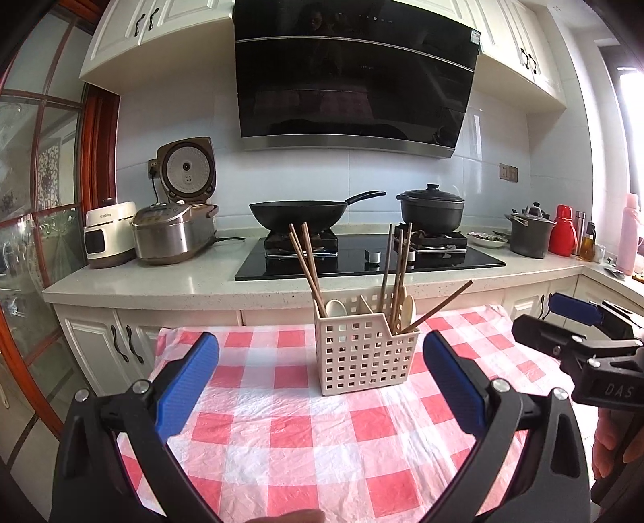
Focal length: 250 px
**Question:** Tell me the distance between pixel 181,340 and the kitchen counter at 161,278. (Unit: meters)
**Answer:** That's roughly 0.219 meters.

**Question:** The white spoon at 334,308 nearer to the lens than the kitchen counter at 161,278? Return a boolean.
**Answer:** True

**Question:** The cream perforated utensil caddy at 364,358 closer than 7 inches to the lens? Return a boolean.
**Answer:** False

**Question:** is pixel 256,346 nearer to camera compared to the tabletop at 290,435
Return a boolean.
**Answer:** False

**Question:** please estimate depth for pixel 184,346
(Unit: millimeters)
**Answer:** Estimated at 455 millimeters.

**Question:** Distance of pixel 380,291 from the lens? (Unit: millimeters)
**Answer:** I'd estimate 388 millimeters.

